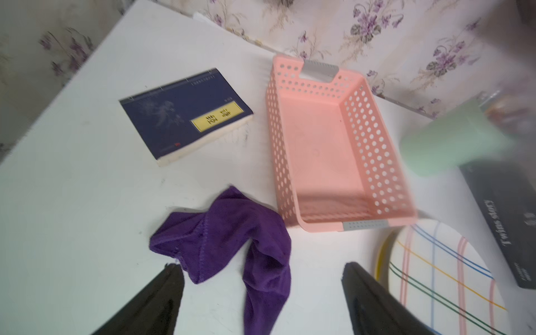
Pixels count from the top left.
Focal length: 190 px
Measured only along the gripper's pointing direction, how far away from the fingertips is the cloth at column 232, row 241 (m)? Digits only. 0.123
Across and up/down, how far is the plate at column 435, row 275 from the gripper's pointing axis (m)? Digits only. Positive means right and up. 0.290, -0.212
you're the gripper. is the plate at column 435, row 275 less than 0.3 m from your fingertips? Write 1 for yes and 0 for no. 0
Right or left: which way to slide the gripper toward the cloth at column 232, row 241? left
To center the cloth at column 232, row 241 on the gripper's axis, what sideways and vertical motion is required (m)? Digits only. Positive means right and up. -0.044, -0.114
